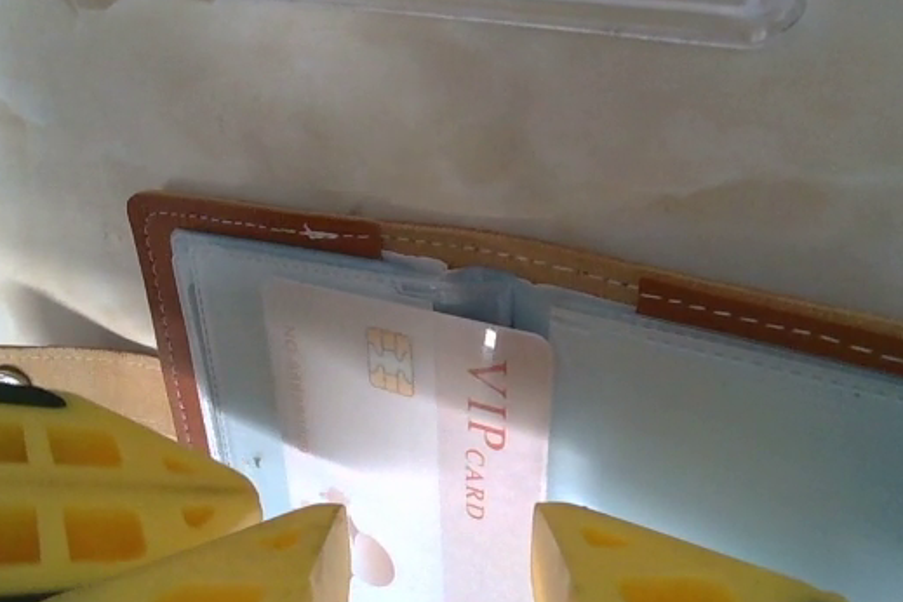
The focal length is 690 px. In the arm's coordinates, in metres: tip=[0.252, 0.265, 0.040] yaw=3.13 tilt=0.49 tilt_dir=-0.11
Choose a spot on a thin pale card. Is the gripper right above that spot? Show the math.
Thin pale card: at (414, 409)
Going straight down, the gripper lands at: (498, 454)
Error right in the picture ≈ -0.014 m
Error up in the picture ≈ 0.004 m
Picture right, in the arm's axes = (cos(yaw), sin(yaw)) = (cos(3.13), sin(3.13)) = (-1.000, 0.012)
Picture up, in the arm's axes = (-sin(yaw), cos(yaw)) = (-0.012, -1.000)
Move = error right × picture right + error up × picture up = -0.014 × (-1.000, 0.012) + 0.004 × (-0.012, -1.000) = (0.014, -0.004) m
Goal = tip + move = (0.252, 0.265) + (0.014, -0.004) = (0.266, 0.261) m
Length of the move = √(0.014² + (-0.004)²) = 0.015 m
Lined up (within 0.02 m)? 0.015 < 0.02, so yes
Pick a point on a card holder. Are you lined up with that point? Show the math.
Card holder: at (806, 439)
Going straight down, the gripper lands at: (498, 454)
Error right in the picture ≈ 0.042 m
Error up in the picture ≈ 0.013 m
Picture right, in the arm's axes = (cos(yaw), sin(yaw)) = (cos(3.13), sin(3.13)) = (-1.000, 0.012)
Picture up, in the arm's axes = (-sin(yaw), cos(yaw)) = (-0.012, -1.000)
Move = error right × picture right + error up × picture up = 0.042 × (-1.000, 0.012) + 0.013 × (-0.012, -1.000) = (-0.042, -0.012) m
Goal = tip + move = (0.252, 0.265) + (-0.042, -0.012) = (0.210, 0.253) m
Length of the move = √((-0.042)² + (-0.012)²) = 0.044 m
Lined up (within 0.02 m)? 0.044 ≥ 0.02, so no
